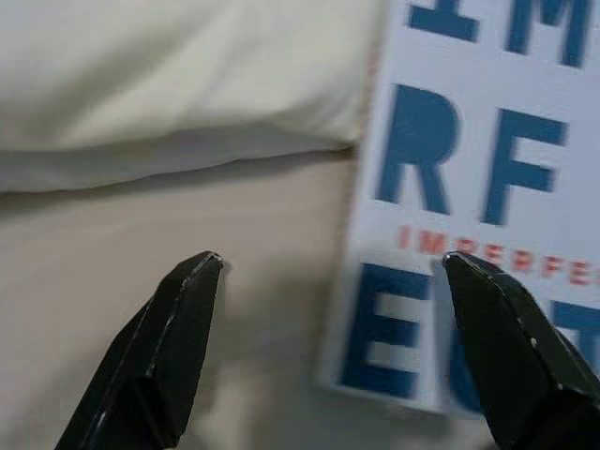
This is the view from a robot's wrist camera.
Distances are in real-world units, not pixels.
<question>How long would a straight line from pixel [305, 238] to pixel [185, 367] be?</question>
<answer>approx. 59 millimeters</answer>
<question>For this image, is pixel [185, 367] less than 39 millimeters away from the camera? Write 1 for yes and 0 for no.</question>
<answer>0</answer>
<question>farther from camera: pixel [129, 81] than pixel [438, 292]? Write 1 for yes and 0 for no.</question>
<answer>0</answer>
